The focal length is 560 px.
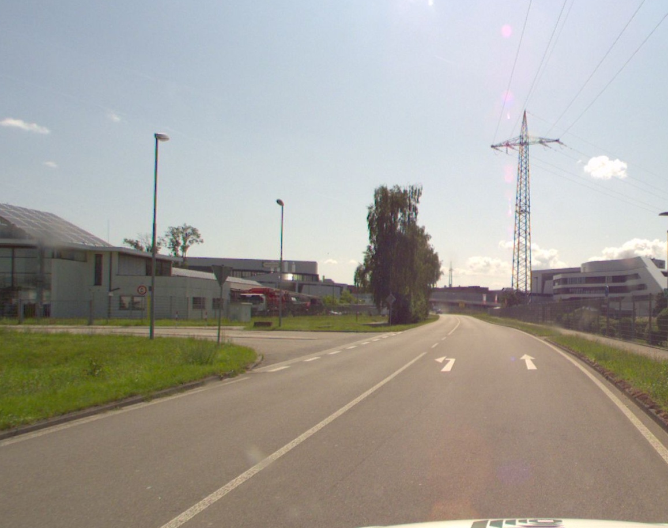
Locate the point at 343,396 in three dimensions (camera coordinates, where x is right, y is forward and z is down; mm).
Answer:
(237, 10425, 2365)

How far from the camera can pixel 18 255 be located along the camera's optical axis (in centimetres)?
6484

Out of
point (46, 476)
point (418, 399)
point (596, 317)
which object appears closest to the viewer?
point (46, 476)

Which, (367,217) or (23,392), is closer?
(23,392)

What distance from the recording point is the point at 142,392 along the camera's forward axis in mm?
11289

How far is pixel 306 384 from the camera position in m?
12.5

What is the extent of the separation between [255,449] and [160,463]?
2.99ft

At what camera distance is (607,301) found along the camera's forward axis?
2727 centimetres

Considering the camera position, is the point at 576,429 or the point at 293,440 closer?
the point at 576,429

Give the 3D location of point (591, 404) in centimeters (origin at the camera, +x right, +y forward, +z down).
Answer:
(392, 784, 214)

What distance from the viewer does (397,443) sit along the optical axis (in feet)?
21.4

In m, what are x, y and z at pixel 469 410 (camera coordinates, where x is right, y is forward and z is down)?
(2.04, 8.23, 2.19)

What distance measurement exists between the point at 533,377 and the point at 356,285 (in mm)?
49587

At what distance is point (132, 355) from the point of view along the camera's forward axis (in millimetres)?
20991

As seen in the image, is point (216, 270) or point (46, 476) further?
point (216, 270)

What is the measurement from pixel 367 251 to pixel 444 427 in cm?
5198

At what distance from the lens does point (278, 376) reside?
14474 mm

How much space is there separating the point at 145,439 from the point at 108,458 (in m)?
0.88

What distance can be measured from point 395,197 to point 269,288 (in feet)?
70.8

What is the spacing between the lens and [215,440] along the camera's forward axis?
7.29 m

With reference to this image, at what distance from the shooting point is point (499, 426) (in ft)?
22.5

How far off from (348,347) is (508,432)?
1865 cm

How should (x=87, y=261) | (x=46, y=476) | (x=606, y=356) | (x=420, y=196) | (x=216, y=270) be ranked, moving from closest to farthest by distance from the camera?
(x=46, y=476) → (x=606, y=356) → (x=216, y=270) → (x=420, y=196) → (x=87, y=261)
